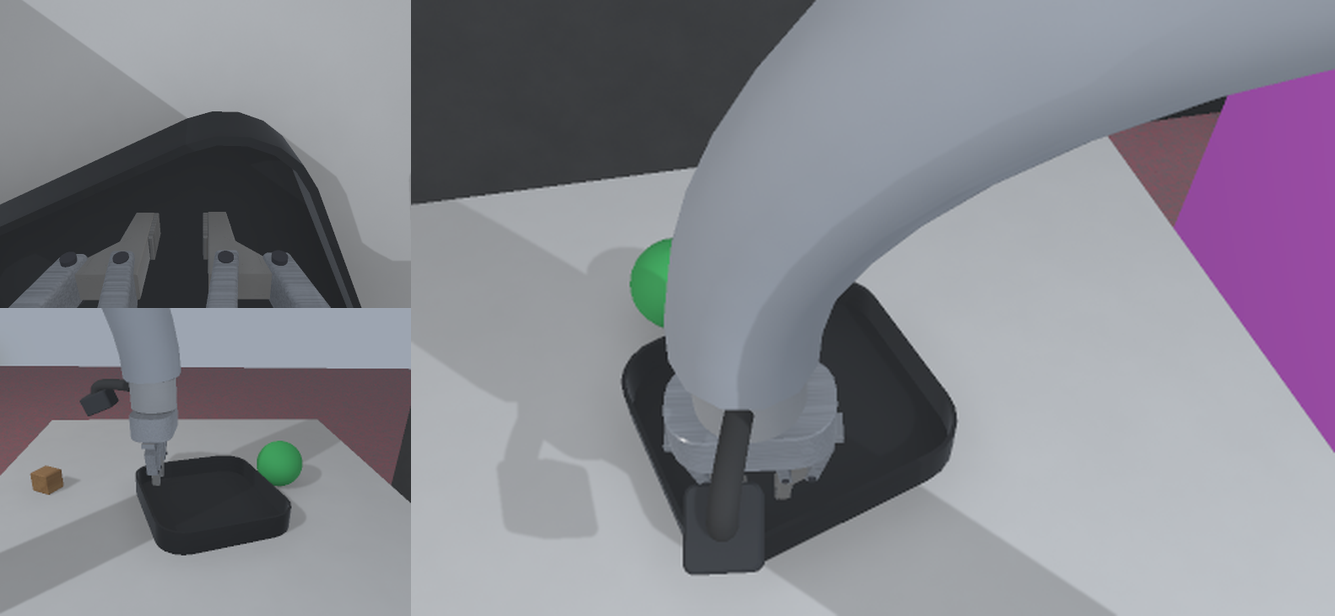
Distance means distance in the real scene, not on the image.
* **dist the spot at pixel <85, 77> to the spot at pixel <340, 102>:** 10.2 cm
* **dist the spot at pixel <347, 221> to the spot at pixel <91, 104>:** 12.9 cm
* **dist the spot at pixel <154, 26> to the spot at pixel <159, 26>:** 0.2 cm
* **more distant: the spot at pixel <347, 221> or the spot at pixel <340, 102>:** the spot at pixel <347, 221>
* **sensor-to-spot at pixel <91, 104> distance:** 11.9 cm
* **the spot at pixel <154, 26> camera distance:** 10.8 cm
* **the spot at pixel <14, 191> distance from viewpoint:** 13.5 cm
* **the spot at pixel <159, 26> range from camera:** 10.8 cm
